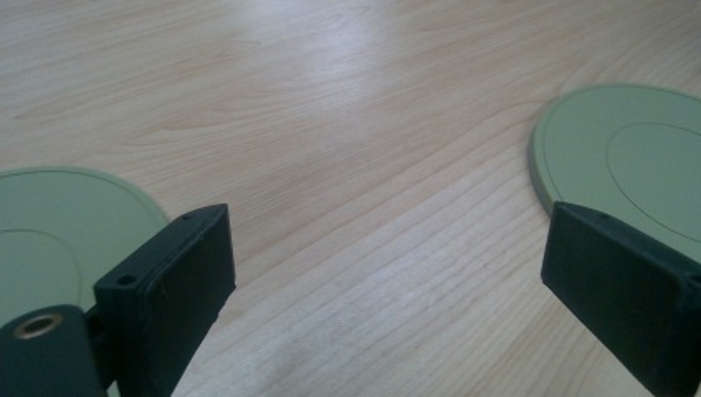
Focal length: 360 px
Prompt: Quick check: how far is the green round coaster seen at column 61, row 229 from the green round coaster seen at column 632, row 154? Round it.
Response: Roughly 11 in

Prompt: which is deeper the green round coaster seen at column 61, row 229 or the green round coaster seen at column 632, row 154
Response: The green round coaster seen at column 632, row 154

